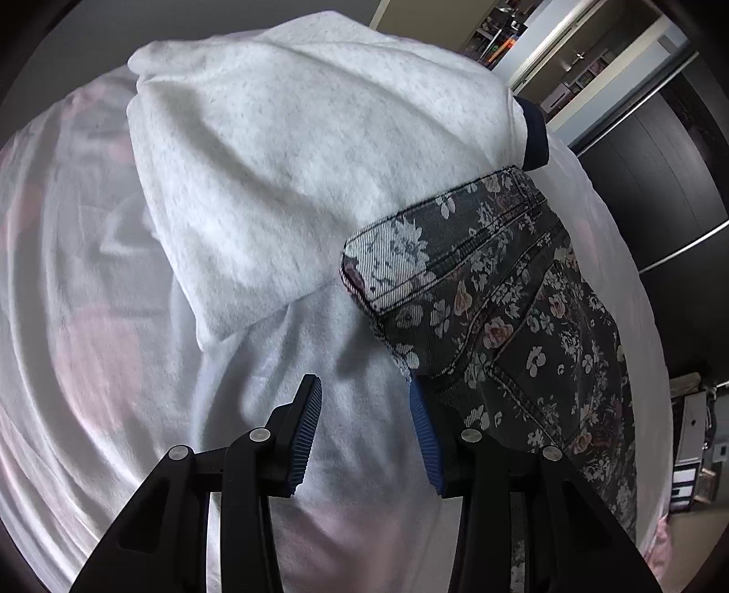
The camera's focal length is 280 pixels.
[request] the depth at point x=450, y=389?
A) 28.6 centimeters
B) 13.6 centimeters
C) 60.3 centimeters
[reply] B)
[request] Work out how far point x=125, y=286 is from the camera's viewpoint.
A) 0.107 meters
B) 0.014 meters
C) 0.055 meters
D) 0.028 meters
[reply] A)
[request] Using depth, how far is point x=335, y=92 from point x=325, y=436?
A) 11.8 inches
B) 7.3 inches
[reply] B)
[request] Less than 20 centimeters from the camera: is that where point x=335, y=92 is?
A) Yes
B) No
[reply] A)
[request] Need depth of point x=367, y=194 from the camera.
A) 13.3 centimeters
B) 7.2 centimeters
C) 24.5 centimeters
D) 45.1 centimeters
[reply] A)
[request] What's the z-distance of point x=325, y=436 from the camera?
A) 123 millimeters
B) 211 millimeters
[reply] A)
